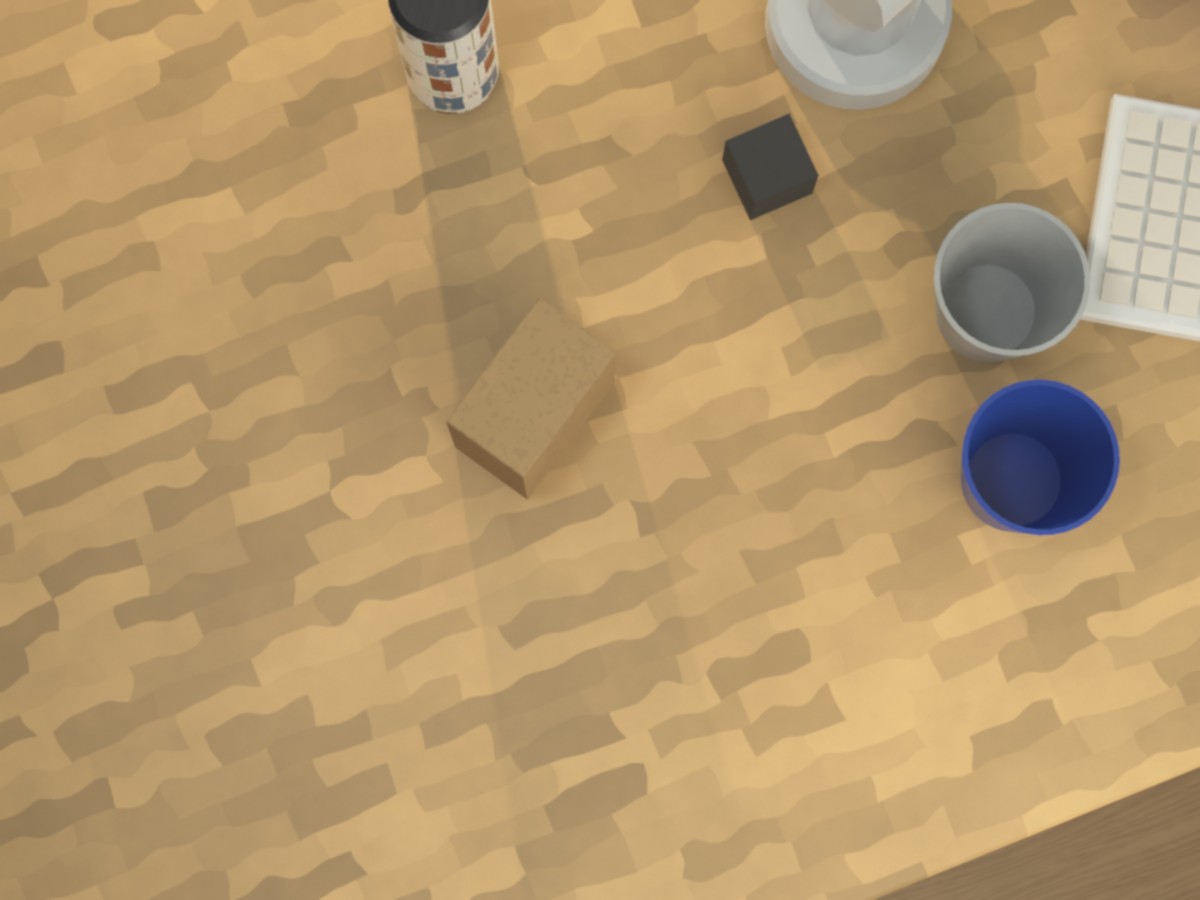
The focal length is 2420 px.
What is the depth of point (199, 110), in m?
1.38
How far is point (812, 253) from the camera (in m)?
1.37
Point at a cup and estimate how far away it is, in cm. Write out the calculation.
Location: (1009, 282)
Opposite edges: (934, 282), (1089, 282)
Size in pixels = 1089 - 934 = 155 px
Physical size: about 8.4 cm
Depth = focal length * physical size / size in pixels = 2420 * 8.4 / 155 = 131.1 cm
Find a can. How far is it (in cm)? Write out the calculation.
Location: (447, 51)
Opposite edges: (402, 59), (496, 47)
Size in pixels = sqrt((496 - 402)^2 + (59 - 47)^2) = 95 px
Physical size: about 5.2 cm
Depth = focal length * physical size / size in pixels = 2420 * 5.2 / 95 = 132.5 cm
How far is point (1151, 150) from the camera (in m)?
1.36
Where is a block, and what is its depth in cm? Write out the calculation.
Location: (769, 166)
Opposite edges: (753, 129), (786, 204)
Size in pixels = sqrt((786 - 753)^2 + (204 - 129)^2) = 82 px
Physical size: about 4.6 cm
Depth = focal length * physical size / size in pixels = 2420 * 4.6 / 82 = 135.8 cm
